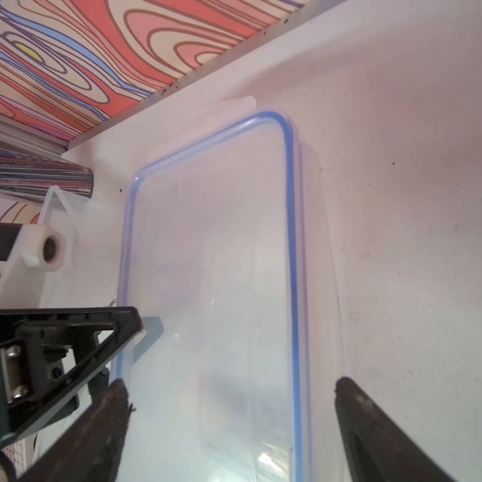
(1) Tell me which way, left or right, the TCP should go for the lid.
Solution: Left
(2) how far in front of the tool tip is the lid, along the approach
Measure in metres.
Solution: 0.110 m
